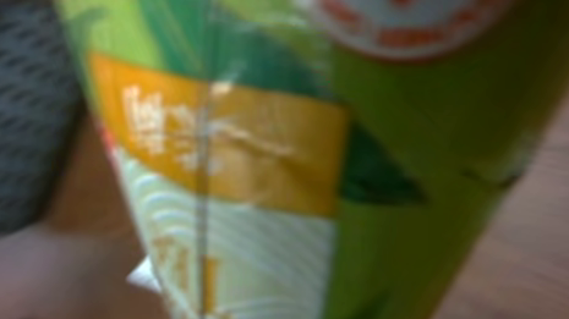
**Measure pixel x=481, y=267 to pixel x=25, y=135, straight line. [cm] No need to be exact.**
About 57 centimeters, straight-line.

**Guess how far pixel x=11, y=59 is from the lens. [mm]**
The depth is 470 millimeters.

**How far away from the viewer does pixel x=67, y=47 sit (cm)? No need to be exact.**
Roughly 54 centimeters.

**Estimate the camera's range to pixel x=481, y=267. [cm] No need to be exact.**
It's roughly 39 centimeters from the lens.

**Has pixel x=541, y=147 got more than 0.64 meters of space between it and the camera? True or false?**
false

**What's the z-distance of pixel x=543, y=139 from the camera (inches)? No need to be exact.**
It's roughly 15 inches from the lens.

